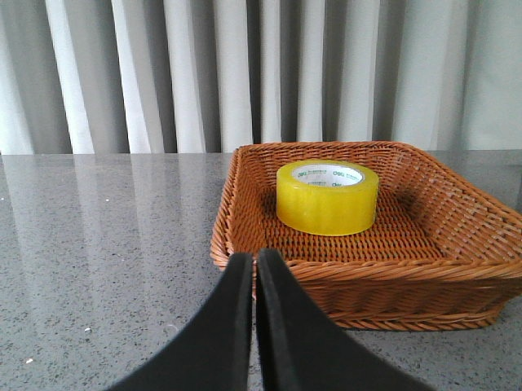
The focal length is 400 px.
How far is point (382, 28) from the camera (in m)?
0.723
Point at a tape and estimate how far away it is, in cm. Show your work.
Location: (327, 197)
Endpoints: (276, 197), (376, 197)
Size in pixels = 376 - 276 = 100 px
Actual size ≈ 10.6 cm
Distance from the camera = focal length * actual size / size in pixels = 400 * 10.6 / 100 = 42.4 cm
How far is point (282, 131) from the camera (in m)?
0.788
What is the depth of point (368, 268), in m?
0.258
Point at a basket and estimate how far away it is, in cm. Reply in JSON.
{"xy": [435, 265], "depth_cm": 25.7}
